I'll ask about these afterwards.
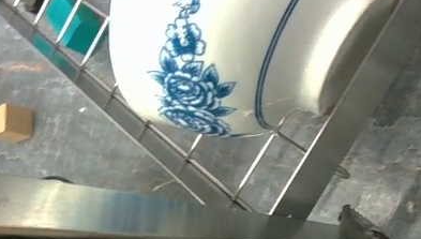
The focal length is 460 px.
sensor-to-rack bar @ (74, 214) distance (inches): 4
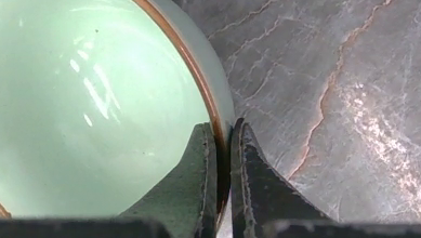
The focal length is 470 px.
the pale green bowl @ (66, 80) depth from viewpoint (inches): 7
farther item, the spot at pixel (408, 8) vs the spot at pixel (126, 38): spot at pixel (408, 8)
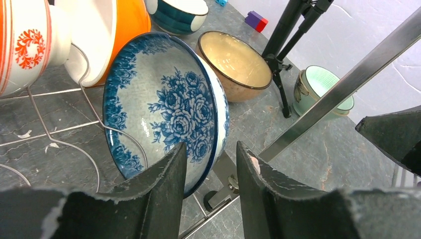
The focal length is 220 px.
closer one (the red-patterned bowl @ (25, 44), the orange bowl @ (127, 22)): red-patterned bowl
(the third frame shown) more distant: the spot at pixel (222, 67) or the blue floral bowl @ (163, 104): spot at pixel (222, 67)
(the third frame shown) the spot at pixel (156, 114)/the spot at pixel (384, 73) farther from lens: spot at pixel (384, 73)
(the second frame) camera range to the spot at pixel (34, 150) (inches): 8
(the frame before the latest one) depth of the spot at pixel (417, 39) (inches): 8
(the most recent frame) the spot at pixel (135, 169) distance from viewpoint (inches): 7
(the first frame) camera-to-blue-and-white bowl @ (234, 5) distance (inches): 5
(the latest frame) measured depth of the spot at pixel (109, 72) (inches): 7
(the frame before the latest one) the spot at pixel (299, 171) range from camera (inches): 9
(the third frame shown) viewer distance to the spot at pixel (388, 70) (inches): 19
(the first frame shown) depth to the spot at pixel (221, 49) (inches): 5
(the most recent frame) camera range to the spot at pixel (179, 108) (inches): 7
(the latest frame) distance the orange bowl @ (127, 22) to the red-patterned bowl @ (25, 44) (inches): 3
